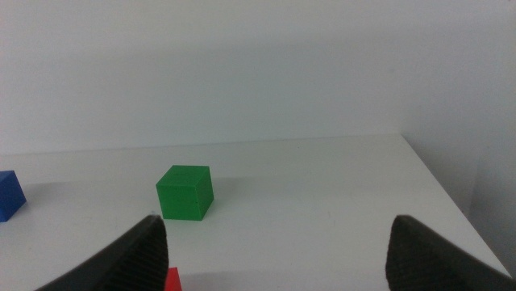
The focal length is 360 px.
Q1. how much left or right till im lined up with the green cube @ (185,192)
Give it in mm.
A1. left: 96

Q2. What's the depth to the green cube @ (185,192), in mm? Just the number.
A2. 444

